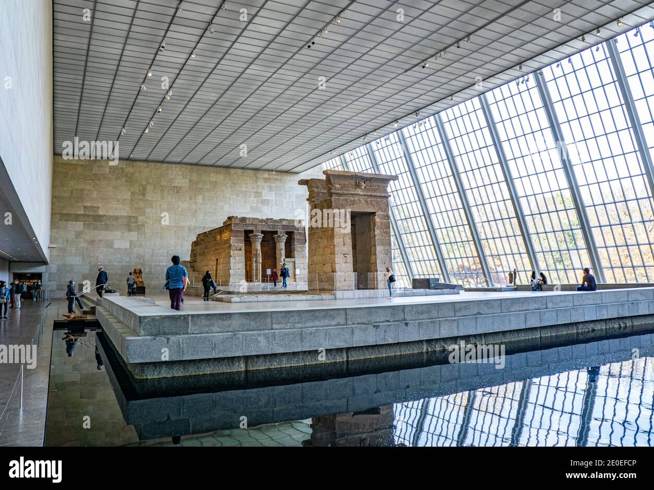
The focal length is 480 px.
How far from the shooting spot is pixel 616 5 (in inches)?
687

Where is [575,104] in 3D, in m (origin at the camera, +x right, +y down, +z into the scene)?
(12.05, -6.82, 23.25)

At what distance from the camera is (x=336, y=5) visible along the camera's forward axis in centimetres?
1726

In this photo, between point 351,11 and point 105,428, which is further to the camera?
point 351,11

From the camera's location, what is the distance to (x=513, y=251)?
28.4m

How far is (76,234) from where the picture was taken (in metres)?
35.2

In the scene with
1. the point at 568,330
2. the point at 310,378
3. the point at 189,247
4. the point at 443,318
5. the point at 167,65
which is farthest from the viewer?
the point at 189,247

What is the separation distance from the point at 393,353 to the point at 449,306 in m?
1.93

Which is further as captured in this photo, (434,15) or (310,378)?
(434,15)

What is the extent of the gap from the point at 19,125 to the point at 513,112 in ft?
80.1

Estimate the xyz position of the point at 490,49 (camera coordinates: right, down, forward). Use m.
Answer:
(7.16, -8.55, 20.93)

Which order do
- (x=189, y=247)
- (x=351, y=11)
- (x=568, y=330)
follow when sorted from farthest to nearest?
(x=189, y=247) → (x=351, y=11) → (x=568, y=330)

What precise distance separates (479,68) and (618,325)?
43.6 feet

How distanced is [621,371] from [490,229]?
69.4 ft

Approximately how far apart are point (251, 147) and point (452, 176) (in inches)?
577

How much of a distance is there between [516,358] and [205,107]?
873 inches

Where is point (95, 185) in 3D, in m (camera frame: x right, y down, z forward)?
(-17.56, -4.55, 36.07)

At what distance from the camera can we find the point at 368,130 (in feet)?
107

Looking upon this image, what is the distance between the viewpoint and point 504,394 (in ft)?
23.8

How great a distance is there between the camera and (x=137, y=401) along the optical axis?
7.08 metres

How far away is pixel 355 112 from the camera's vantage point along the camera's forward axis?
2863 cm

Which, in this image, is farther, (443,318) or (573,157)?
(573,157)

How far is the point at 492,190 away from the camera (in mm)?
28568
